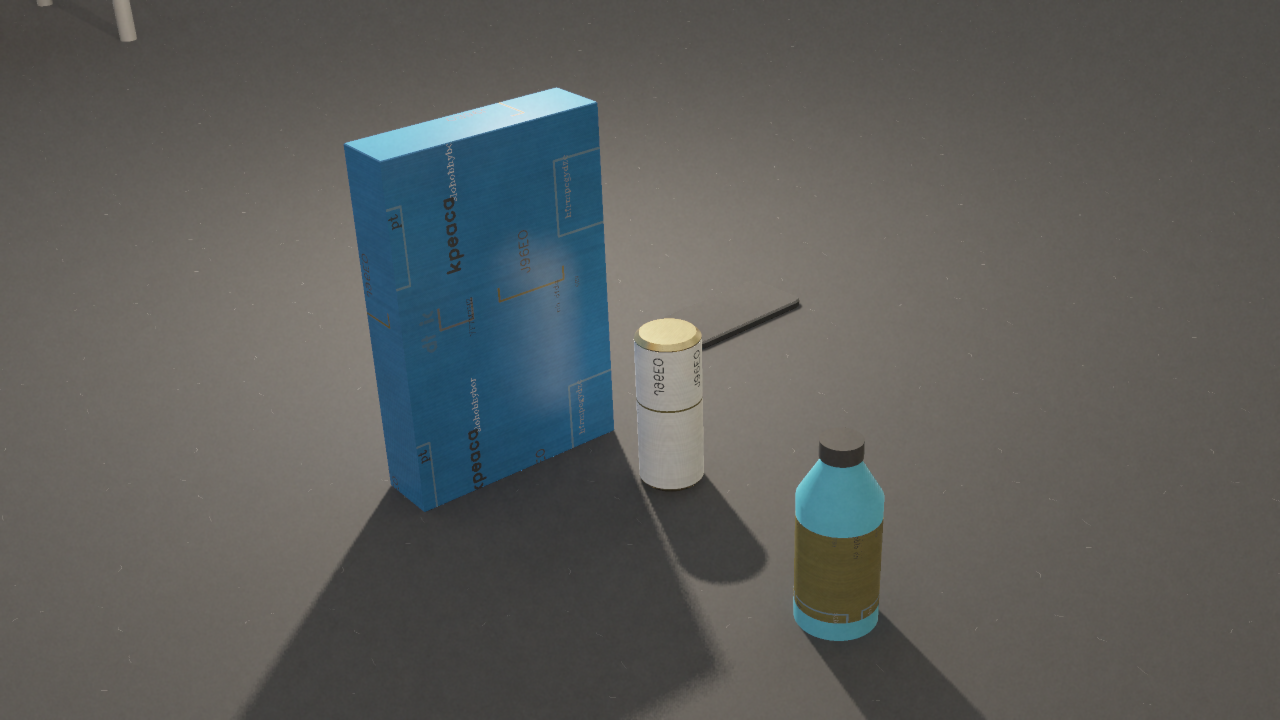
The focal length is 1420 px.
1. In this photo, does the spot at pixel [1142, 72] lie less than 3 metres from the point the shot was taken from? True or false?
true
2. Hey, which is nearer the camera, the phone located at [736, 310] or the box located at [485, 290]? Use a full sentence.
From the camera's viewpoint, the closer of the phone located at [736, 310] and the box located at [485, 290] is the box.
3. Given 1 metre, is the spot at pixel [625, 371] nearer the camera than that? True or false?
false
